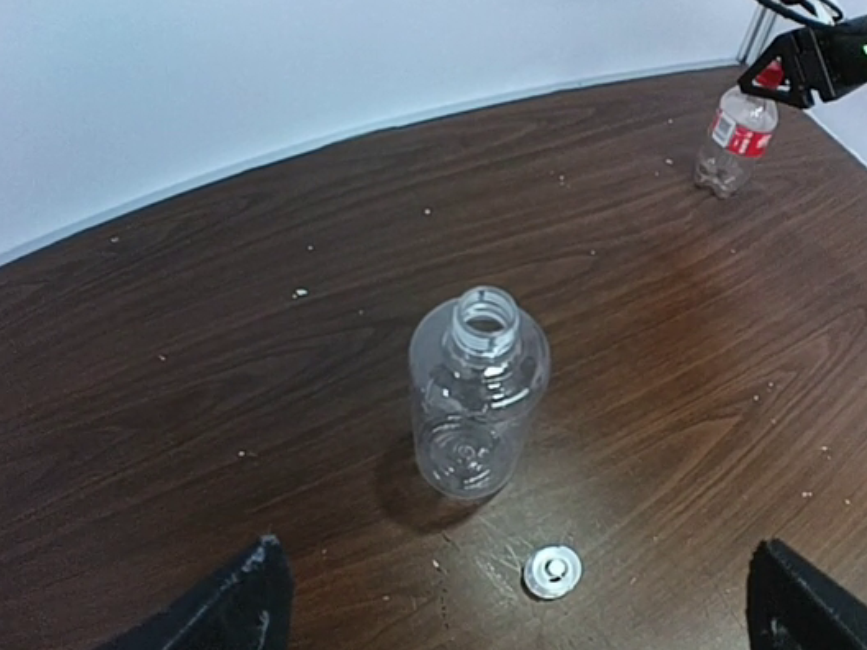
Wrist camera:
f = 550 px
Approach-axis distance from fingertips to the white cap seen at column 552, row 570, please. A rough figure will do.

approximately 14 centimeters

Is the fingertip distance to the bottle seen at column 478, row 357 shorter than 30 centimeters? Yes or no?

yes

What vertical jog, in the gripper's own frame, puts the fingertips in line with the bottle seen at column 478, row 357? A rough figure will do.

down by 3 centimeters

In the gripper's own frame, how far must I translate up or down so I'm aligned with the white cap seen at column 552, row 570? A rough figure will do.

down by 19 centimeters

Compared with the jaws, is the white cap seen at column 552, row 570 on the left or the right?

right

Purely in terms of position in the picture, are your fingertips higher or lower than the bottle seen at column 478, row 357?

lower

